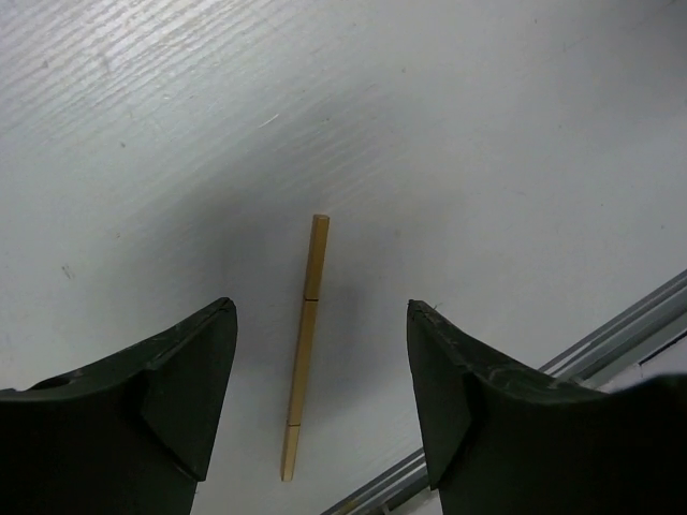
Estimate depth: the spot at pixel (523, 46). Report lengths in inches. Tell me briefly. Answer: The camera is separated from the spot at pixel (523, 46) by 7.3 in.
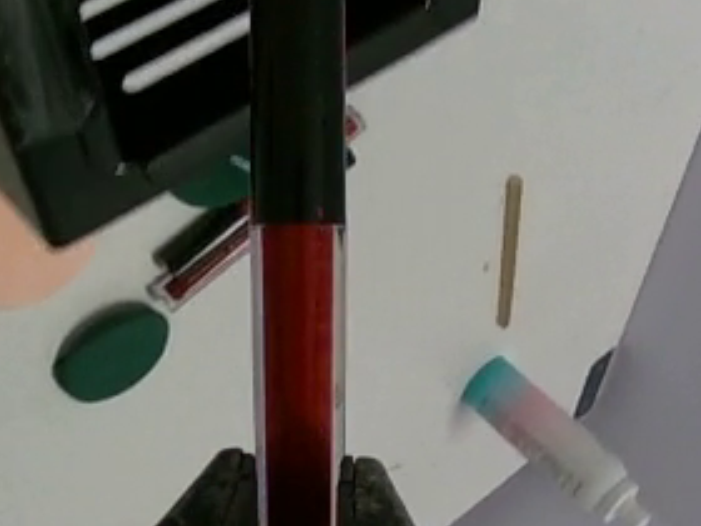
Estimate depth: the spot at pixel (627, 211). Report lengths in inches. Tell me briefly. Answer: The camera is separated from the spot at pixel (627, 211) by 28.3 in.
